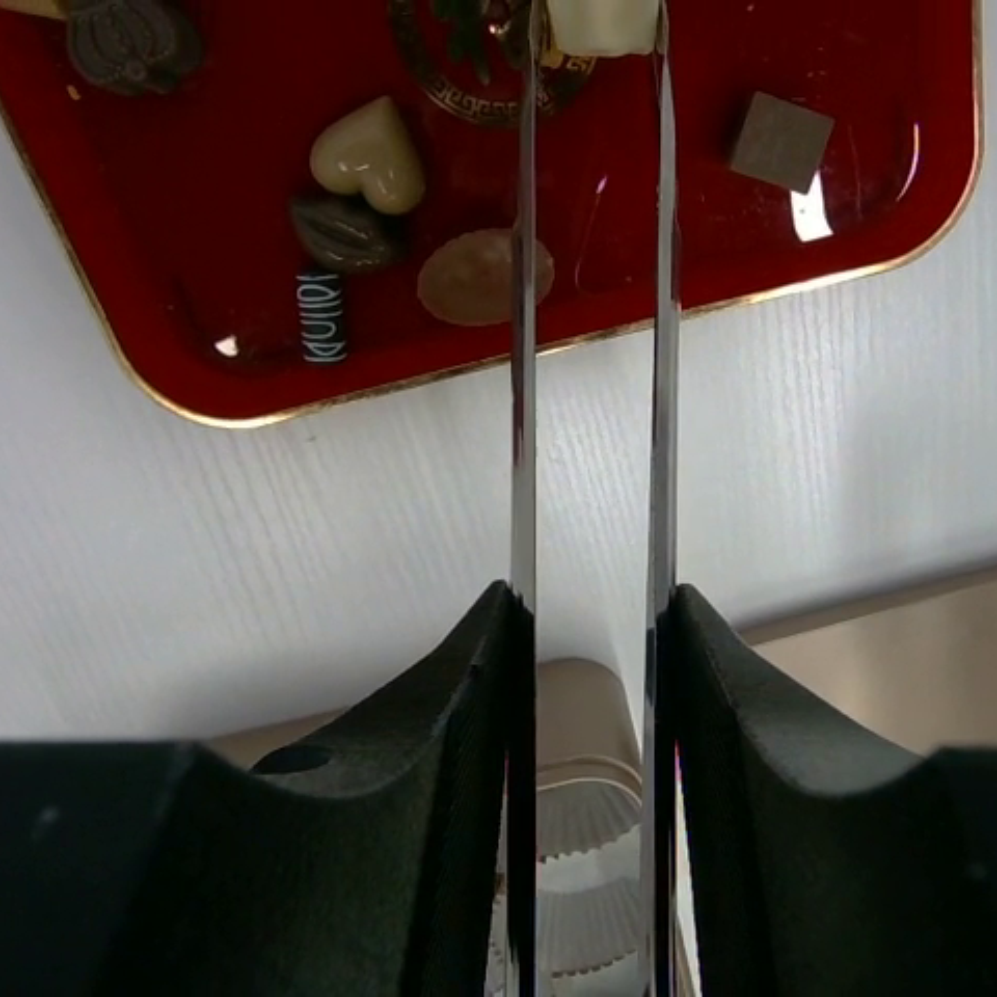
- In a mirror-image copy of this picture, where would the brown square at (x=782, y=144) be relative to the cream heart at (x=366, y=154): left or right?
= left
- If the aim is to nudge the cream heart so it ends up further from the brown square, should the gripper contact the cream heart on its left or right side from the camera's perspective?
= right
